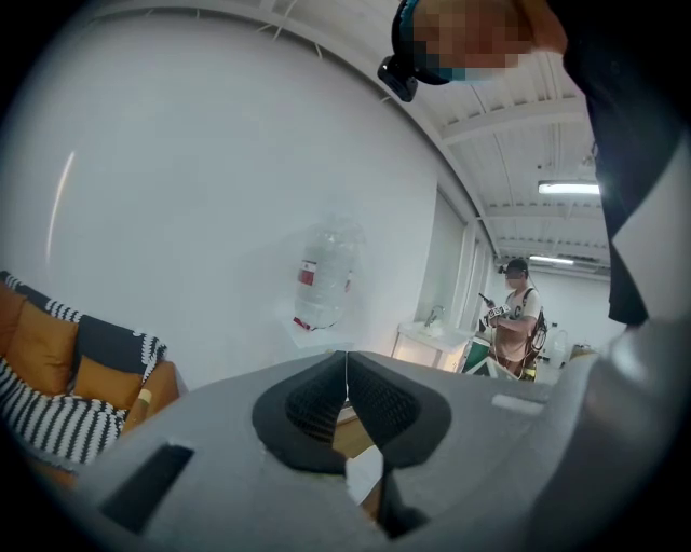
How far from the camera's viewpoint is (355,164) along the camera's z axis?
0.94 metres

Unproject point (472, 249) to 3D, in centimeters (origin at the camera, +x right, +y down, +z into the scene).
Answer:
(229.6, -42.6, 250.9)

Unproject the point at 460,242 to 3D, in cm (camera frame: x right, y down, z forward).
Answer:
(201.7, -54.6, 249.7)

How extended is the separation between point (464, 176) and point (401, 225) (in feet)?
4.81

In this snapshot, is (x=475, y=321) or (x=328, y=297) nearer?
(x=328, y=297)

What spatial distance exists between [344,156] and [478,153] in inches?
72.73

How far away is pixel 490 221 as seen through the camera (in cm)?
258.7

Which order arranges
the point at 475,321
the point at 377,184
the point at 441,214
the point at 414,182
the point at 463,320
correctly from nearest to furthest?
the point at 377,184, the point at 414,182, the point at 441,214, the point at 463,320, the point at 475,321

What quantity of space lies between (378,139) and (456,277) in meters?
2.48

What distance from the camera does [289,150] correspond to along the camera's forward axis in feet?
2.36

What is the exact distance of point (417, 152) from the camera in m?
1.31

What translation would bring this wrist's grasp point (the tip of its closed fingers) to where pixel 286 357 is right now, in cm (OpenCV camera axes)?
(-27.1, 32.5, 54.9)

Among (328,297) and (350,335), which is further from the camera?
(350,335)

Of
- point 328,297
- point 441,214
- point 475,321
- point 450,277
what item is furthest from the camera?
point 475,321

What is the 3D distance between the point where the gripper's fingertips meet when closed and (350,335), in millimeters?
1029

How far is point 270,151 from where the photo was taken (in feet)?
2.19

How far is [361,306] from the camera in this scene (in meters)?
1.09

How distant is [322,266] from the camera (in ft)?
2.18

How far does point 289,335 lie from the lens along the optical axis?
642 mm

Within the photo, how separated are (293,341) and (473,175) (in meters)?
2.89

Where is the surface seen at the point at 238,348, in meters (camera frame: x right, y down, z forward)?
(-0.548, 0.388, 0.702)

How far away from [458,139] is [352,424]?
7.629ft

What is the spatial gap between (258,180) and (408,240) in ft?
3.83

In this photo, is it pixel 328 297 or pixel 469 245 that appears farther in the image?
pixel 469 245

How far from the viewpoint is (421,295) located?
1788 mm

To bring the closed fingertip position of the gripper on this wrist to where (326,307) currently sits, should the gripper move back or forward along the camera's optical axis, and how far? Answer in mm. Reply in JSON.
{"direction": "forward", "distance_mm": 576}

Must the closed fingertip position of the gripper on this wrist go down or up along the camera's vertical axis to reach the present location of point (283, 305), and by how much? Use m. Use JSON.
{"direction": "down", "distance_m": 0.118}
